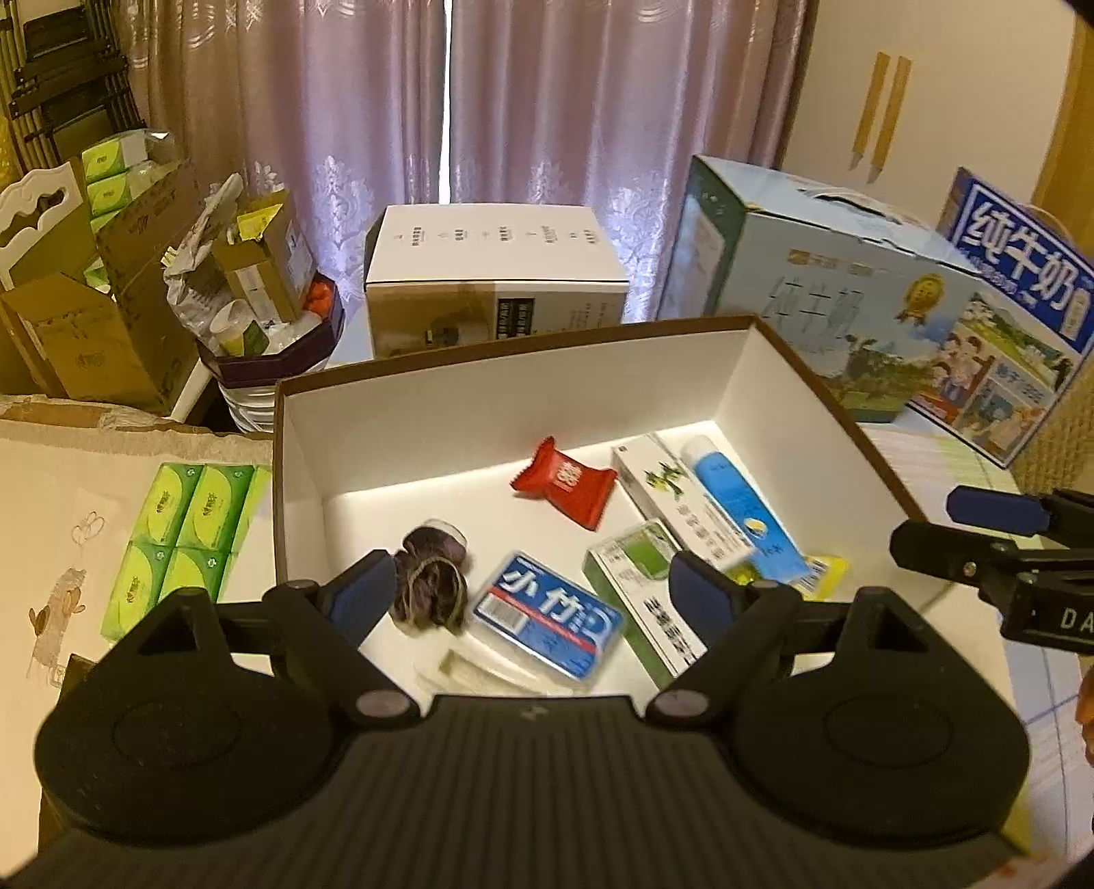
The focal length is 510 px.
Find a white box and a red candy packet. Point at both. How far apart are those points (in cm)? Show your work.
White box: pixel (453, 273), depth: about 33.0 cm
Red candy packet: pixel (579, 489), depth: about 35.9 cm
Offset across the image: about 17.1 cm
Depth offset = 35.9 - 33.0 = 2.9 cm
Total distance = sqrt(offset across the image^2 + depth offset^2) = sqrt(17.1^2 + 2.9^2) = 17.3 cm
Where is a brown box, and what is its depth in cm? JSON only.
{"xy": [271, 269], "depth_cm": 75.6}
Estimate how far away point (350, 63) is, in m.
0.974
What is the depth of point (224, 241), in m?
0.731
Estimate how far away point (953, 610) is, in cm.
31.8
